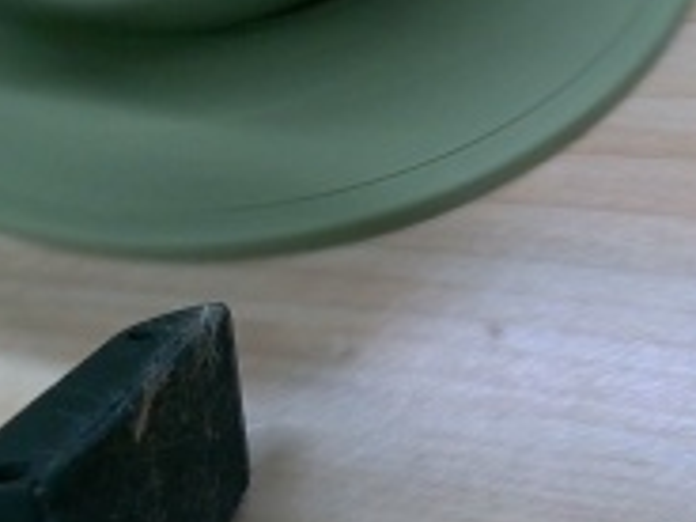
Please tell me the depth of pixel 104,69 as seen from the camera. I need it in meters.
0.136 meters

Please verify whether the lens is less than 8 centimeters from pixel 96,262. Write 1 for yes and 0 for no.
0

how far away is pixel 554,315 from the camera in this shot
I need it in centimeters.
10.6 centimeters

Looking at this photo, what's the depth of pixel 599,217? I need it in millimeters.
113 millimeters

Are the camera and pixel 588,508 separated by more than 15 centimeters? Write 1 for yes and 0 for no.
0

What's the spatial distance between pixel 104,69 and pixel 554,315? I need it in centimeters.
7.8 centimeters

